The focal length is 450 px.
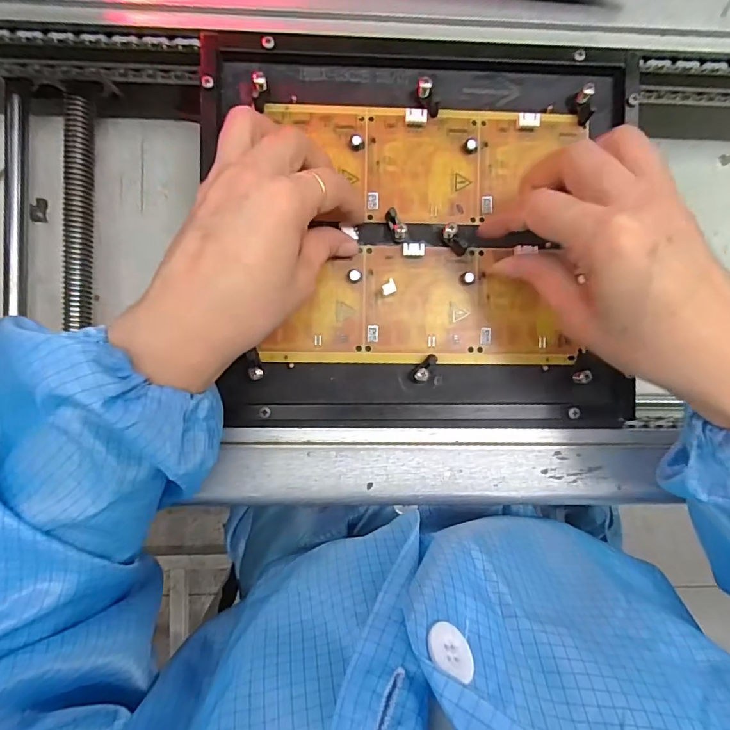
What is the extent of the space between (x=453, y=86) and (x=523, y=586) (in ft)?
0.945

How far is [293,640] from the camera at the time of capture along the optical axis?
200 millimetres

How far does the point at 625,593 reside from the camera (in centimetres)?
21.8

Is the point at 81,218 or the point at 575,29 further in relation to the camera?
the point at 81,218

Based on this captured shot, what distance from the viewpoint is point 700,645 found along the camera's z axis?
7.68 inches

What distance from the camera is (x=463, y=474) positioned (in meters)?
0.281

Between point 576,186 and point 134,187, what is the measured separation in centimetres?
34.3

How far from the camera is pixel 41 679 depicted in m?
0.192

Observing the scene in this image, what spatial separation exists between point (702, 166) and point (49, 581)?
54.2 cm

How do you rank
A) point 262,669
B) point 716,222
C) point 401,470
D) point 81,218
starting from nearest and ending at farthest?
point 262,669 → point 401,470 → point 81,218 → point 716,222

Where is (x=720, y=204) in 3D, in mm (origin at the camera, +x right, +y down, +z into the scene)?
(317, -143, 403)

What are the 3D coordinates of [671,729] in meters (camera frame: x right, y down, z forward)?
(0.108, 0.129, 0.160)

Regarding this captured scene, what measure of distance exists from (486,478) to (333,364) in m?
0.119

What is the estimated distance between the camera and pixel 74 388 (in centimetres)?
16.8

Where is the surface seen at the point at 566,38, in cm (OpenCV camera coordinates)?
(12.5, -20.3, 28.1)

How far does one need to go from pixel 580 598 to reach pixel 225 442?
0.205 metres

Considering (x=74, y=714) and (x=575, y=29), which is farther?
(x=575, y=29)

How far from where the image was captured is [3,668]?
17.9 cm

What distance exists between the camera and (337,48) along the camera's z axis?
0.278m

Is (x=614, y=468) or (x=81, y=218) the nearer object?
(x=614, y=468)

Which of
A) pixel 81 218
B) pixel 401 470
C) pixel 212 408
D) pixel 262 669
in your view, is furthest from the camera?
pixel 81 218

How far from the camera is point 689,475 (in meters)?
0.216

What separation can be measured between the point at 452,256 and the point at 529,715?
0.230m
